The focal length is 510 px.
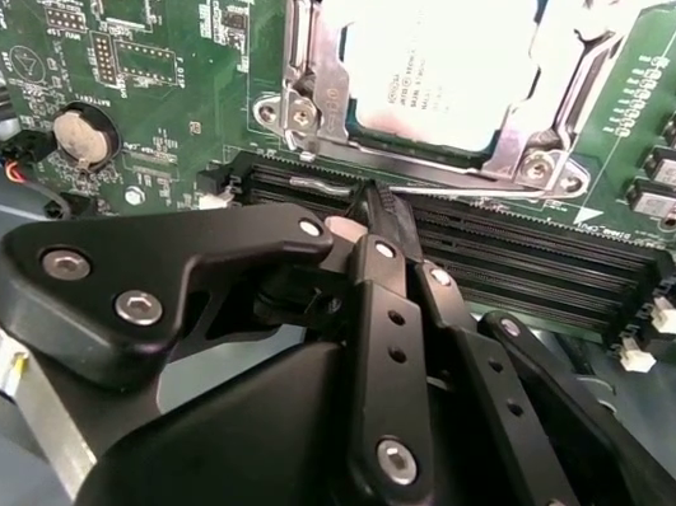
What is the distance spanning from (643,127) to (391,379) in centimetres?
10.7

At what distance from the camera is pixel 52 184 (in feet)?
0.667

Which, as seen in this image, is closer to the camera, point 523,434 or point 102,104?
point 523,434

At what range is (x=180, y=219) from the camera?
0.315 ft

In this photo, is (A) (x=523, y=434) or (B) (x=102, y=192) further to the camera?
(B) (x=102, y=192)

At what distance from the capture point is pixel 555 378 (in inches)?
4.35

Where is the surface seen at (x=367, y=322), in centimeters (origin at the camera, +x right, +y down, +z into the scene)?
(0.5, 1.2, 9.0)

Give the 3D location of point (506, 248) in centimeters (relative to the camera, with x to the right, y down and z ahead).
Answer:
(5.6, -0.2, 16.8)

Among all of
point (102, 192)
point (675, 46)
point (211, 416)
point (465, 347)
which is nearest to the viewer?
point (211, 416)

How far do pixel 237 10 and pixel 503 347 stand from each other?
114 mm

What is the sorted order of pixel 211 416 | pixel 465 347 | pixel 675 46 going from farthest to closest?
pixel 675 46, pixel 465 347, pixel 211 416

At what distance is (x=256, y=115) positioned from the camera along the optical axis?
159mm

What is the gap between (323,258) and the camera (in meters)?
0.115

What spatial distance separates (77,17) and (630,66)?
15.9 centimetres

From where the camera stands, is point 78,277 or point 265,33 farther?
point 265,33

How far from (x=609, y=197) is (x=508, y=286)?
46 mm

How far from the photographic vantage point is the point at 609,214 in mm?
153

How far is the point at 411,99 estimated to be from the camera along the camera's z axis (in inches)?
5.36

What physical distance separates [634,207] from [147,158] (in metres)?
0.161

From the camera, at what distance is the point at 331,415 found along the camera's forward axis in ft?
0.252

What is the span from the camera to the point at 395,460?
6.5 cm

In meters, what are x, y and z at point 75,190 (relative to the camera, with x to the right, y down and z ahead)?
(-0.105, -0.025, 0.202)
